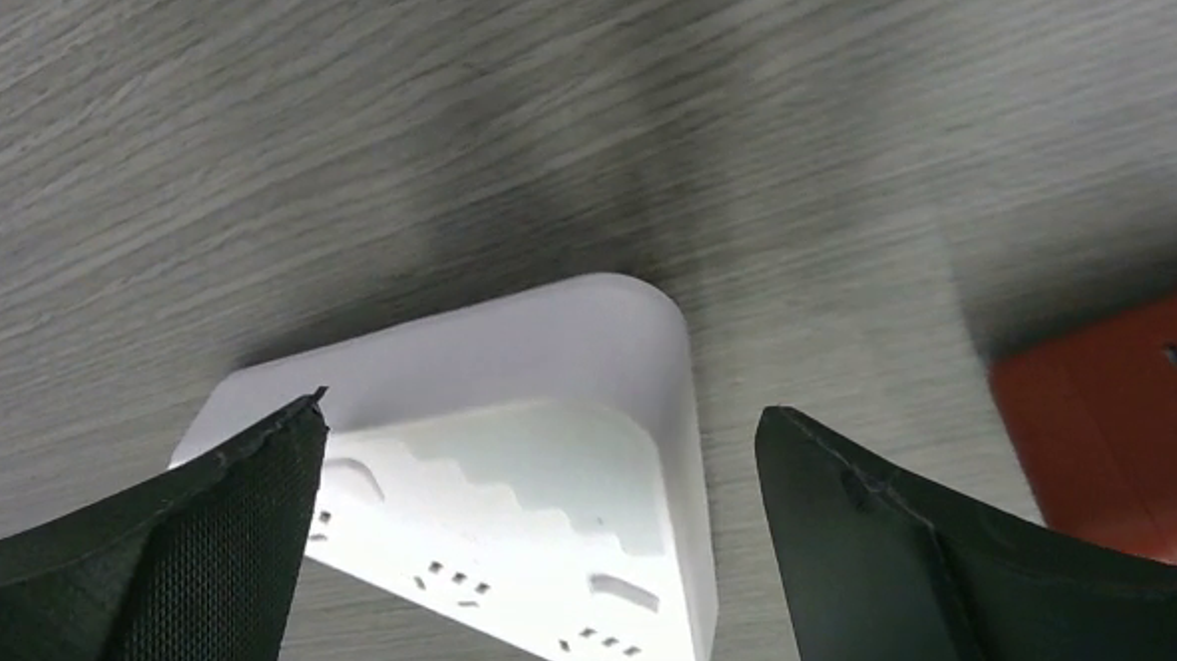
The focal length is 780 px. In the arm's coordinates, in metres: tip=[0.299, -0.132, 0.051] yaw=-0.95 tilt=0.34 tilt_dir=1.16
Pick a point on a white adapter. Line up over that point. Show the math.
White adapter: pixel (512, 482)
Spot straight below the gripper: (547, 414)
Offset right in the picture: about -0.005 m
Offset up in the picture: about -0.010 m
Picture right, in the arm's axes = (cos(yaw), sin(yaw)) = (cos(-0.95), sin(-0.95)) = (0.582, -0.813)
Picture up, in the arm's axes = (-sin(yaw), cos(yaw)) = (0.813, 0.582)
Move = offset right * picture right + offset up * picture up = -0.005 * (0.582, -0.813) + (-0.010) * (0.813, 0.582) = (-0.011, -0.002) m
Target = tip + move = (0.299, -0.132) + (-0.011, -0.002) = (0.288, -0.134) m
Length of the move = sqrt((-0.011)^2 + (-0.002)^2) = 0.011 m
Lined up already (within 0.02 m)? 0.011 < 0.02, so yes
